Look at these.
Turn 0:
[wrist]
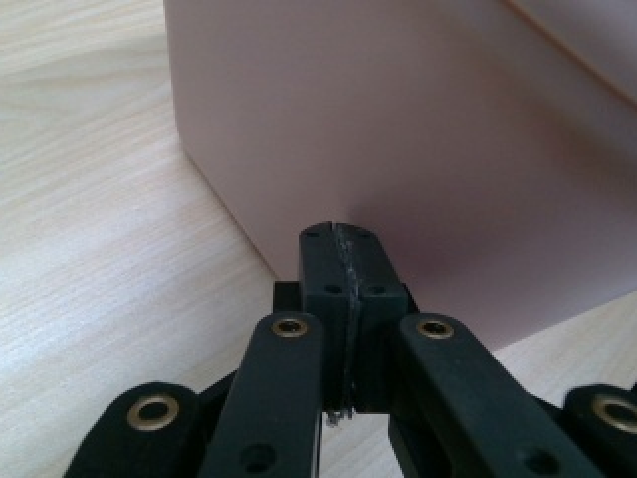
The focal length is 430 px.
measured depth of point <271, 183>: 0.131 meters
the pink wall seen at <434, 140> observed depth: 0.075 meters
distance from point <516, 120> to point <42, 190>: 0.169 meters
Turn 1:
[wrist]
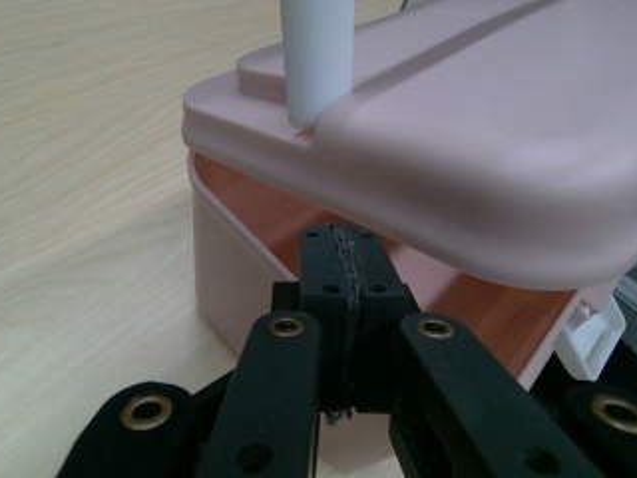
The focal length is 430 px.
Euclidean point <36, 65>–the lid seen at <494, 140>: 0.414 meters
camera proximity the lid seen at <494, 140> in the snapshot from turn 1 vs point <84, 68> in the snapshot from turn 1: the lid seen at <494, 140> in the snapshot from turn 1
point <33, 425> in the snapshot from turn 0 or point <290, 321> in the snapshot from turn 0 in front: point <290, 321> in the snapshot from turn 0
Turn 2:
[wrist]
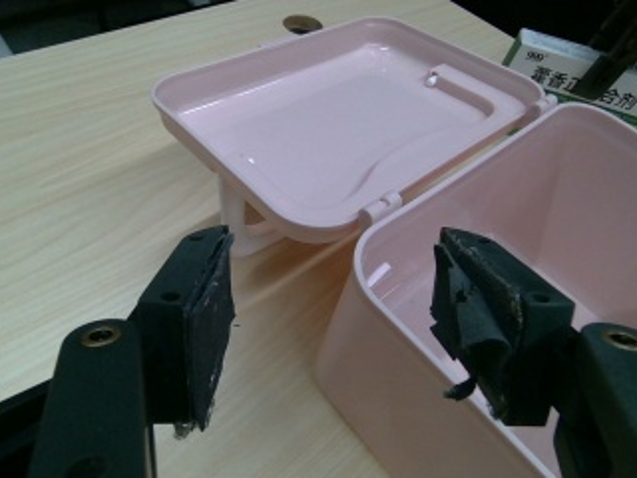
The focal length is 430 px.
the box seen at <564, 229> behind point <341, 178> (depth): 0.081 meters
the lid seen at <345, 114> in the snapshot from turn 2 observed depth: 0.286 meters
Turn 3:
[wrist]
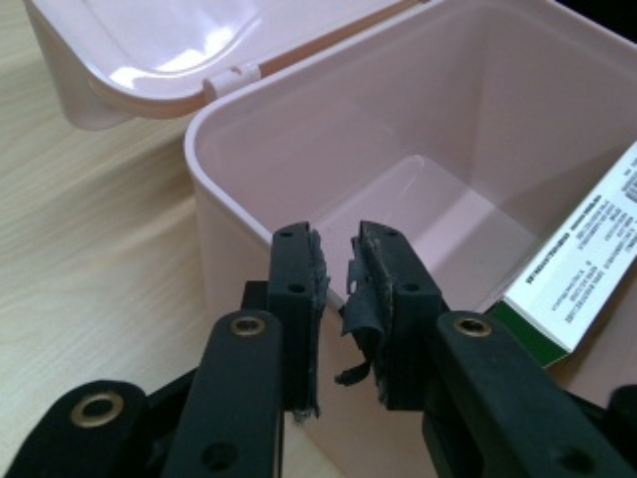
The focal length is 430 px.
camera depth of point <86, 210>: 0.253 meters
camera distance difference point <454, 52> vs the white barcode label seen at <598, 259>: 0.071 meters
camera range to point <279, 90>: 0.157 meters
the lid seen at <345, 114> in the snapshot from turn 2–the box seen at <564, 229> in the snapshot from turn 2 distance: 0.181 meters
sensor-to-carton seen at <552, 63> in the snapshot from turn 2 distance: 0.395 meters
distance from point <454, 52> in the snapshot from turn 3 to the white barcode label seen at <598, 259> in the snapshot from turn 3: 0.137 meters
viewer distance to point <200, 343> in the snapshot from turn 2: 0.077 meters
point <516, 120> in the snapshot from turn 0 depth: 0.064 meters
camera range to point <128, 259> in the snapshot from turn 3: 0.241 meters
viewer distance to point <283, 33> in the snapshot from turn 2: 0.507 meters
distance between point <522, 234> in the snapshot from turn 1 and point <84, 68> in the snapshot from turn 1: 0.410 meters
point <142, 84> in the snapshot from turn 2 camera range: 0.407 meters
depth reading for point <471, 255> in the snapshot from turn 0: 0.083 meters
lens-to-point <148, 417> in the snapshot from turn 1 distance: 0.059 meters
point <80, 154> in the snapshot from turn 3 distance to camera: 0.276 meters
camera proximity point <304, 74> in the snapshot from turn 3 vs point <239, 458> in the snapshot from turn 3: point <239, 458> in the snapshot from turn 3
